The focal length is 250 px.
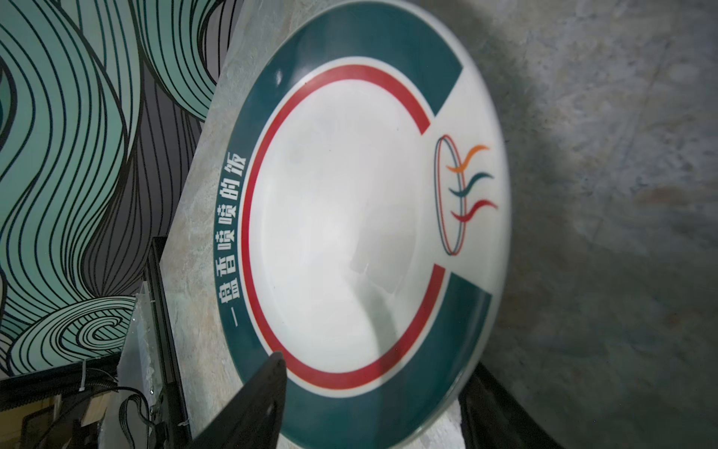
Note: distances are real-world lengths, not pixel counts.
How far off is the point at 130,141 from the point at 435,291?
0.398 m

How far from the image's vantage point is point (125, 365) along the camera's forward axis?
444 mm

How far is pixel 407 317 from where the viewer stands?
0.100 meters

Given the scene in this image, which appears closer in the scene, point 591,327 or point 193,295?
point 591,327

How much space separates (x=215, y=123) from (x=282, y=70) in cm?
15.8

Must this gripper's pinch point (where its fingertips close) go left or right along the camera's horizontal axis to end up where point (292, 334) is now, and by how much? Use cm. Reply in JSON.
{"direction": "left", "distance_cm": 4.3}

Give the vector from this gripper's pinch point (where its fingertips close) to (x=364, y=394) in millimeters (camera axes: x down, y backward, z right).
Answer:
(15, -9, -1)

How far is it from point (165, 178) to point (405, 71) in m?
0.392

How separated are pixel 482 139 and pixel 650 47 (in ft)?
0.175

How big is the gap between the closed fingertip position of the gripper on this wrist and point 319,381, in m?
0.041

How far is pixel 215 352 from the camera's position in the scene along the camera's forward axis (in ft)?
0.756

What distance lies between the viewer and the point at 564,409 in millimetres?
76

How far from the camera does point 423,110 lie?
96 mm

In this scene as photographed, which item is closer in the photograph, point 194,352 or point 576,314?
point 576,314

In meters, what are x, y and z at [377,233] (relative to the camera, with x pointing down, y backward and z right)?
(0.005, -0.118, 0.005)

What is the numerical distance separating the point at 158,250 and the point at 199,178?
18.3 cm

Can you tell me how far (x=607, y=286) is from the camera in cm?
7.3

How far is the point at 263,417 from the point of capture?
8.4 centimetres

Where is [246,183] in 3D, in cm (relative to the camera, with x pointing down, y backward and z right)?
(-2.7, -18.8, -8.9)

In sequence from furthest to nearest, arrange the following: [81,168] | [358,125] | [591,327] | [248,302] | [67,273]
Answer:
[67,273], [81,168], [248,302], [358,125], [591,327]

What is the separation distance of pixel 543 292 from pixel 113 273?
562mm

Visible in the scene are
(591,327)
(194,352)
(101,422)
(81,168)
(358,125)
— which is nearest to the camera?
(591,327)

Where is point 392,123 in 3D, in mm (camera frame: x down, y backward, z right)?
(-41, -113, 12)

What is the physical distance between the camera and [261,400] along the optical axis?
0.081 meters

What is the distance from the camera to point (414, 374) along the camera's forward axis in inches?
3.50

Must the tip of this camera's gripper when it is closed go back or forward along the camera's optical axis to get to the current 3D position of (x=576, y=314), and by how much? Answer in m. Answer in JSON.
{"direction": "back", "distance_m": 0.018}

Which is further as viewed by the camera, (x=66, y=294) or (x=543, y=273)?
(x=66, y=294)
